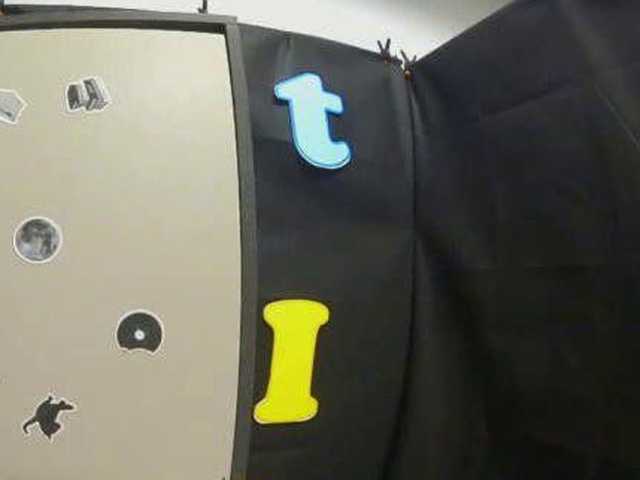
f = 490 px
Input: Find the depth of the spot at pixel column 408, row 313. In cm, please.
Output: 103.9 centimeters.
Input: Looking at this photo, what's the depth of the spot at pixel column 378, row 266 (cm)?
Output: Roughly 101.9 centimeters.
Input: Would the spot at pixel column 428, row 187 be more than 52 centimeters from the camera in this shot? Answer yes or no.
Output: Yes.
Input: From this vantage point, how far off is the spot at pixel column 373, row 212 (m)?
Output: Estimated at 1.031 meters.
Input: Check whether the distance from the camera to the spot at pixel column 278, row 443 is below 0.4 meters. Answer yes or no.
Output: No.
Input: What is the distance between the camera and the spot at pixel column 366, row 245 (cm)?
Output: Estimated at 101.4 centimeters.
